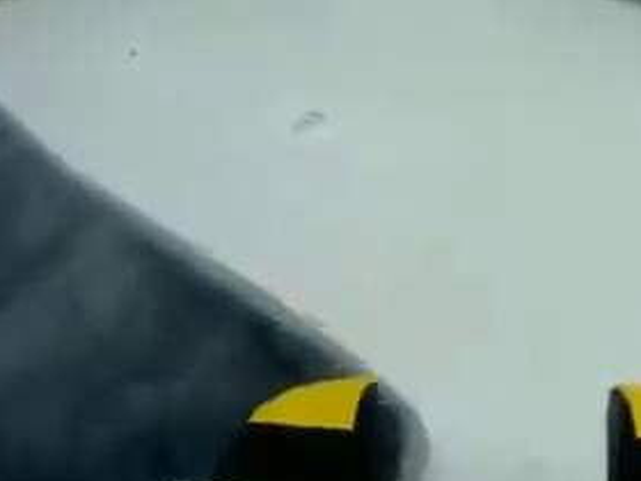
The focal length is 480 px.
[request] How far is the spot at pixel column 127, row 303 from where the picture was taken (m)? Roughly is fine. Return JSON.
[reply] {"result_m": 0.18}
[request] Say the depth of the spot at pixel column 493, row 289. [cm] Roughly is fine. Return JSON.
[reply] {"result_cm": 19}
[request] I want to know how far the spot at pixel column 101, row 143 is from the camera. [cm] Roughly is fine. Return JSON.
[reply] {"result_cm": 28}
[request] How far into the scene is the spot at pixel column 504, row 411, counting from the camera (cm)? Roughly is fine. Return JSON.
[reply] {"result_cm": 15}
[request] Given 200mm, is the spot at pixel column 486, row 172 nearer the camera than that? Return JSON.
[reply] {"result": false}
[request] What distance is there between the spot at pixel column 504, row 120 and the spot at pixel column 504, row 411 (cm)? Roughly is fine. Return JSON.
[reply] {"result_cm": 20}
